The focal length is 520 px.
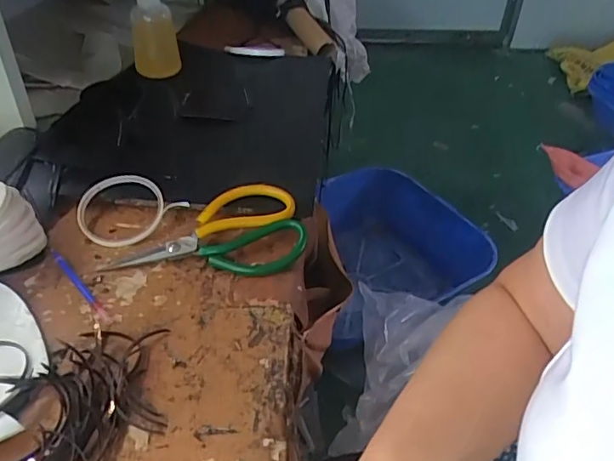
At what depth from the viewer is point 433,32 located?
240.0cm

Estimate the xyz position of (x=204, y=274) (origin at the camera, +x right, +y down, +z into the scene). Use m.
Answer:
(-0.095, 0.041, 0.486)

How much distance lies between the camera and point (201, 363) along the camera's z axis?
1.352 ft

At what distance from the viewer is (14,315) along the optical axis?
0.44 meters

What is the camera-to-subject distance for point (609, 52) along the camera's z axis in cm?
239.2

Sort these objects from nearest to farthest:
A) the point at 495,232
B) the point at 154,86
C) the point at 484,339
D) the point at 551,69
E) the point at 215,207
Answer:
the point at 484,339 → the point at 215,207 → the point at 154,86 → the point at 495,232 → the point at 551,69

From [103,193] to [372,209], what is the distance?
102.4cm

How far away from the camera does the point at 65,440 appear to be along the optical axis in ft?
1.13

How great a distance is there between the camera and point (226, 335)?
43.2 centimetres

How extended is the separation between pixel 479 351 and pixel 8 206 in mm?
401

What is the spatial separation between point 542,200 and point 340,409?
3.183 feet

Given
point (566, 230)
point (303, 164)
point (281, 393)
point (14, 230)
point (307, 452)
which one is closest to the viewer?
point (566, 230)

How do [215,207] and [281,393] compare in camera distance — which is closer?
[281,393]

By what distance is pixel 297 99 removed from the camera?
2.985 ft

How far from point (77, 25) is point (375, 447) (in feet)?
2.85

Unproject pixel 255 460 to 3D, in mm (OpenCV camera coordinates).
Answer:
(-35, 156, 355)

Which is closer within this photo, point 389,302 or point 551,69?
point 389,302

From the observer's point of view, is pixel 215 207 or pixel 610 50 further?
pixel 610 50

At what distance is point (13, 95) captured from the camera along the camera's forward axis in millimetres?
580

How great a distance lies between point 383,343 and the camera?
100.3 centimetres

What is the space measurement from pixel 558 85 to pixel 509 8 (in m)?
0.49

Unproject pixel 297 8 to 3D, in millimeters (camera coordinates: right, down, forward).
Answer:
(-17, -383, 899)

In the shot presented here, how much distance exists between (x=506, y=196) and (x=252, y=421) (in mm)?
1472
